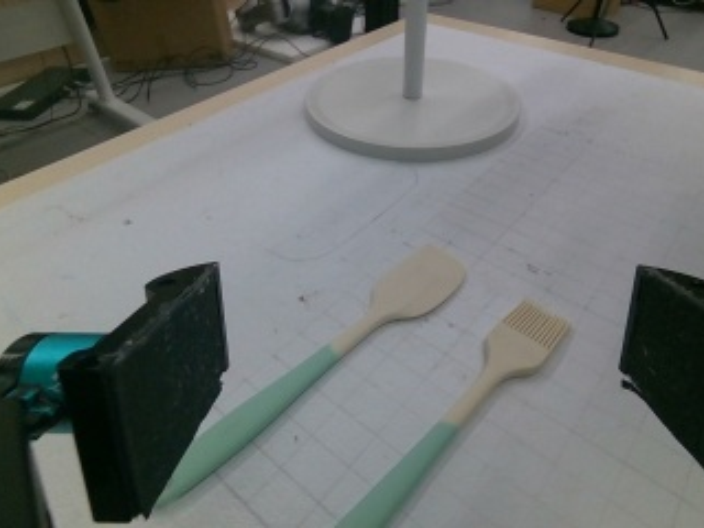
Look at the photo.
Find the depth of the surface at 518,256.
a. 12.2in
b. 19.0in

a.

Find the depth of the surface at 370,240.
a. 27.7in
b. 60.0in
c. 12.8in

c.

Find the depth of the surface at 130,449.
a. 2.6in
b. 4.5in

a.

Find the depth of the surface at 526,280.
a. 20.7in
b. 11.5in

b.

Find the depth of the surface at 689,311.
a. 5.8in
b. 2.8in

b.

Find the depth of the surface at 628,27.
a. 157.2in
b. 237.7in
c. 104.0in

c.

